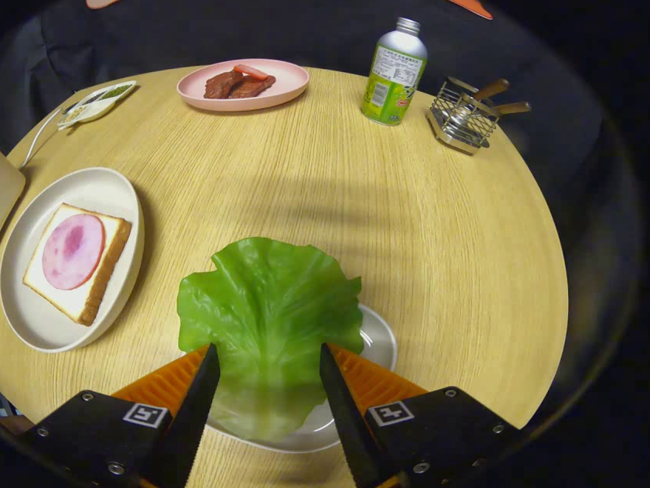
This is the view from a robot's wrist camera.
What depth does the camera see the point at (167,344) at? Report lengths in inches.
about 5.7 inches
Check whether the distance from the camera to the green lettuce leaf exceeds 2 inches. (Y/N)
Y
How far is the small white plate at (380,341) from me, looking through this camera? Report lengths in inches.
about 6.7 inches
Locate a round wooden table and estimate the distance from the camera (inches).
(466,252), 9.1 inches
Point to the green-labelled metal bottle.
(395,72)
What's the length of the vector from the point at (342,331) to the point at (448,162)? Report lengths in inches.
about 11.2 inches
